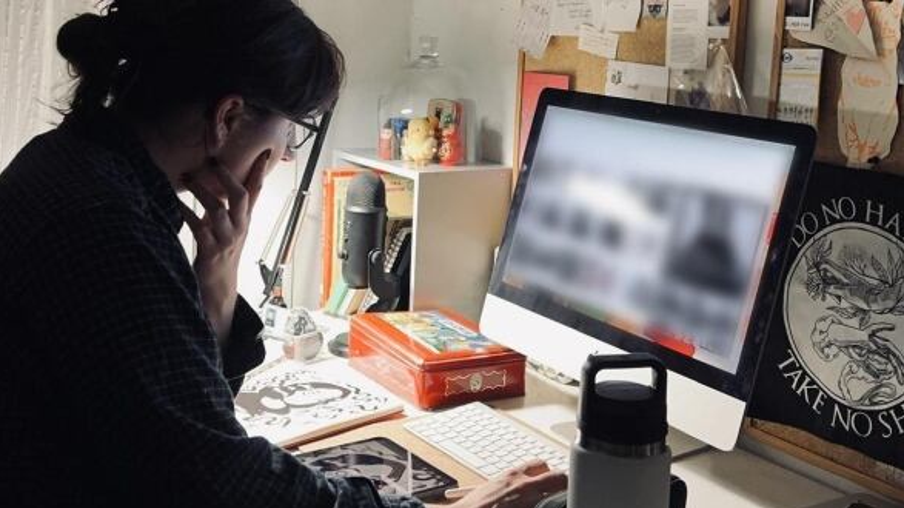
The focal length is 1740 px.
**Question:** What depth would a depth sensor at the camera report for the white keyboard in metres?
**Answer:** 2.17

